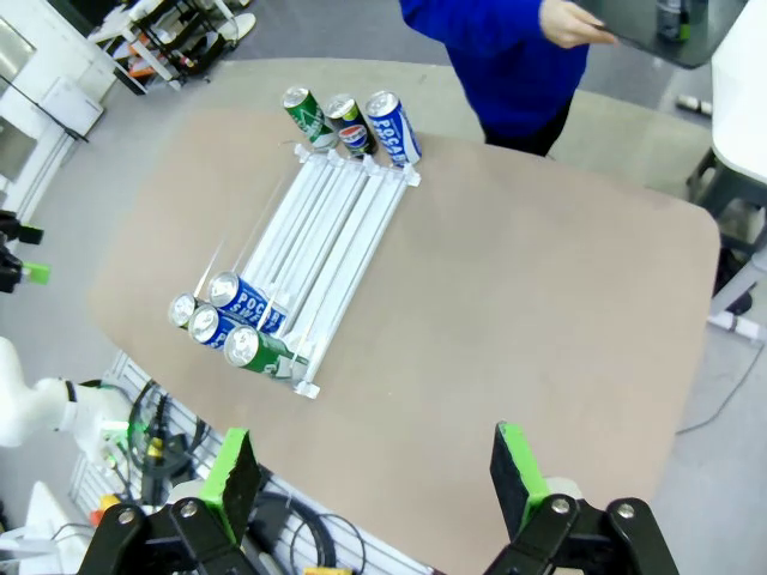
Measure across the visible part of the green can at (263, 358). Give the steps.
Actual size ≈ 4.5 cm
Opposite edges: (258, 371), (272, 338)
Apparent size = sqrt((272 - 258)^2 + (371 - 338)^2) = 36 px
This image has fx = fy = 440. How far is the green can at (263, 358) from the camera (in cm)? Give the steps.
Depth = focal length * actual size / apparent size = 440 * 4.5 / 36 = 55.0 cm
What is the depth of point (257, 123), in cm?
86.1
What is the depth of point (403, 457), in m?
0.542
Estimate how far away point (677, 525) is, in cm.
105.6
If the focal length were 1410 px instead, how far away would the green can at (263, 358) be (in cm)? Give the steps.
Depth = focal length * actual size / apparent size = 1410 * 4.5 / 36 = 176.2 cm
